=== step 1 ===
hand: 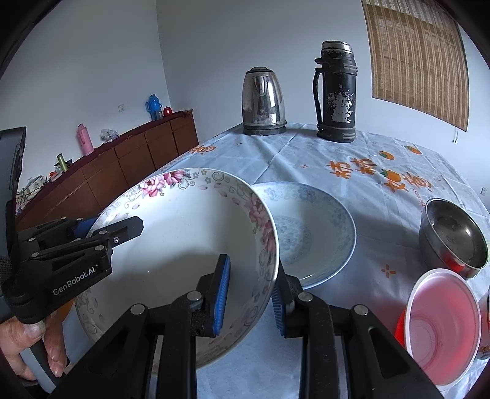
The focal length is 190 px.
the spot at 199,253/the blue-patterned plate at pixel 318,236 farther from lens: The blue-patterned plate at pixel 318,236.
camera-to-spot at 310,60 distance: 1246 millimeters.
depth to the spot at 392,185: 296 millimeters.
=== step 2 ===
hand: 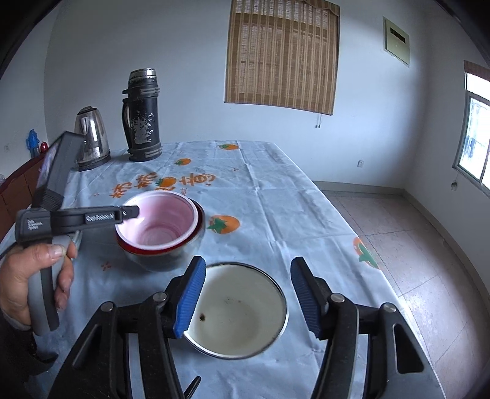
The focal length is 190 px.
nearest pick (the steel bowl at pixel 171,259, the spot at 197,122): The steel bowl at pixel 171,259.
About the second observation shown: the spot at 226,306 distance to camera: 203 millimeters.
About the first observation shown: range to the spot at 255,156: 456 millimeters.
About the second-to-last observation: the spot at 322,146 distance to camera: 470 millimeters.
